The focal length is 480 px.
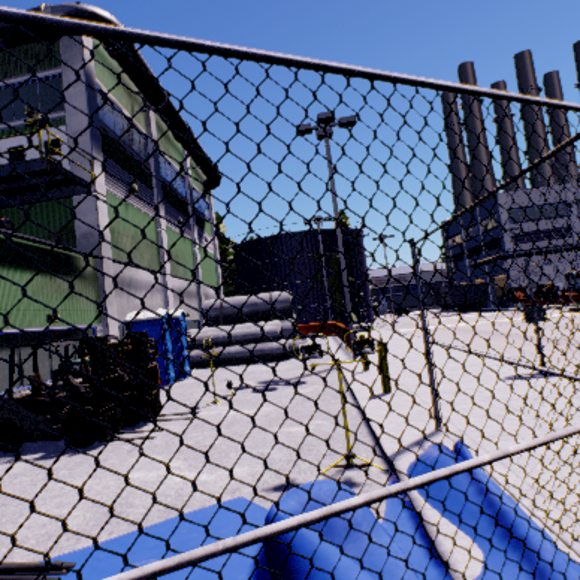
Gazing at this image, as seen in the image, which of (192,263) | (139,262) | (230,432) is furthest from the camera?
(192,263)

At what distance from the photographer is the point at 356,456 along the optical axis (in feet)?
22.9

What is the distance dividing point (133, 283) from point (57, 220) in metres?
4.47

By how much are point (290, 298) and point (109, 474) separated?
75.2 ft

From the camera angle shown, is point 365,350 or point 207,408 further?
point 207,408

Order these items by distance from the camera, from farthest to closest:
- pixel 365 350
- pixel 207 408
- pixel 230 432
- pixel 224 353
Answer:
pixel 224 353, pixel 207 408, pixel 230 432, pixel 365 350

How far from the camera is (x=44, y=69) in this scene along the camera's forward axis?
688 inches

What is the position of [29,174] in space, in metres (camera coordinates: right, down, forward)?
(-8.32, -3.69, 14.05)

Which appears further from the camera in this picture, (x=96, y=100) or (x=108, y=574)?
(x=96, y=100)

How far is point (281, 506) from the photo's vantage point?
4318 millimetres

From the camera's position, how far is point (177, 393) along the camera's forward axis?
51.4 feet

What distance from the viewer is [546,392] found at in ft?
34.4

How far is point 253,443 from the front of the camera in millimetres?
8666

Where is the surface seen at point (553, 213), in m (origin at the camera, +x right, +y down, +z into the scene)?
(33.23, -10.00, 67.97)

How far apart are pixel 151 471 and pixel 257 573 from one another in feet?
12.4

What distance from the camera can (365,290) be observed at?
2525 inches

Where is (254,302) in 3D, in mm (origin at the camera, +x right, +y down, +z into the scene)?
(-2381, 788, 29911)

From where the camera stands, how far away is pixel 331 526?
14.5ft

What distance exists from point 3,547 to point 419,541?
4367mm

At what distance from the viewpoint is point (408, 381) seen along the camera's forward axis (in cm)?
1321

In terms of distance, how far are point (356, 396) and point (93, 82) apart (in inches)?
610

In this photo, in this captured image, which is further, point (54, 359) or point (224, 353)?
point (224, 353)

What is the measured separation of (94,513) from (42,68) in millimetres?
18036
